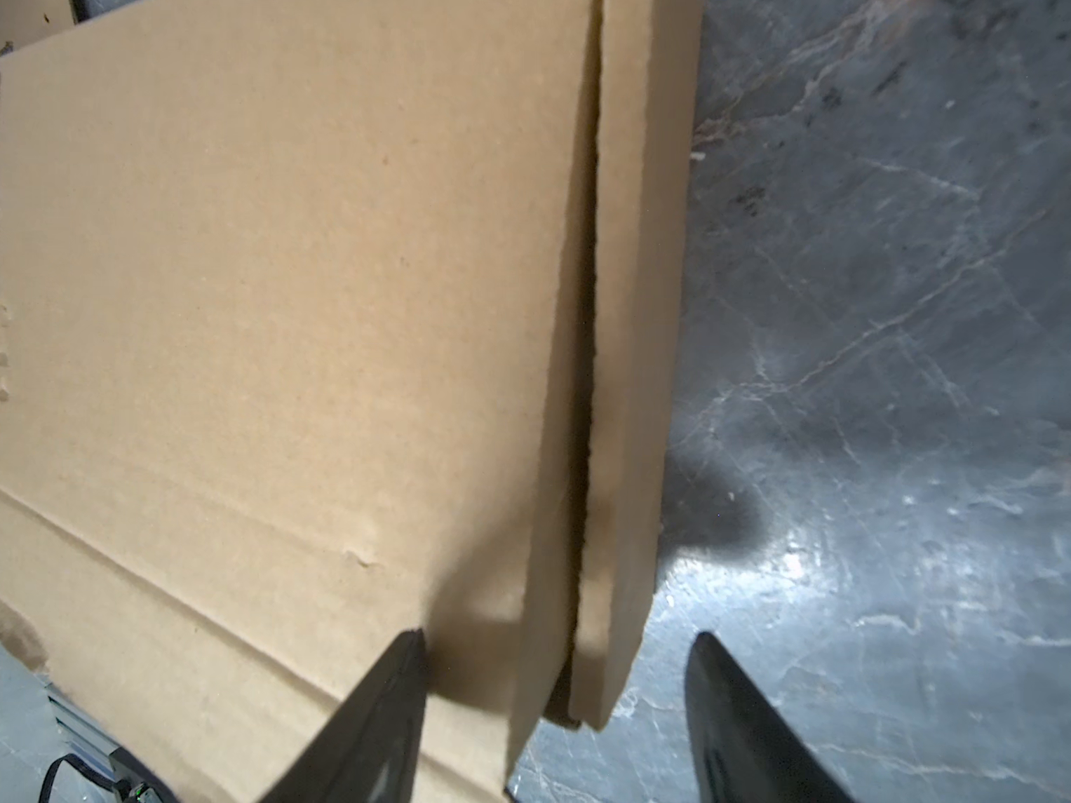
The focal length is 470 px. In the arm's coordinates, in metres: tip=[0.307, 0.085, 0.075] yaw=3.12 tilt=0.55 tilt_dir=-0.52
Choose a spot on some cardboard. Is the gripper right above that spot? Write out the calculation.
Cardboard: pixel (299, 152)
Spot straight below the gripper: (551, 653)
Gap right in the image: about -0.065 m
Gap up in the image: about 0.095 m
Image right, in the arm's axes = (cos(yaw), sin(yaw)) = (cos(3.12), sin(3.12)) = (-1.000, 0.022)
Image up, in the arm's axes = (-sin(yaw), cos(yaw)) = (-0.022, -1.000)
Move = gap right * image right + gap up * image up = -0.065 * (-1.000, 0.022) + 0.095 * (-0.022, -1.000) = (0.063, -0.096) m
Target = tip + move = (0.307, 0.085) + (0.063, -0.096) = (0.370, -0.011) m
Length of the move = sqrt(0.063^2 + (-0.096)^2) = 0.115 m
Lined up (within 0.02 m)? 0.115 >= 0.02, so no
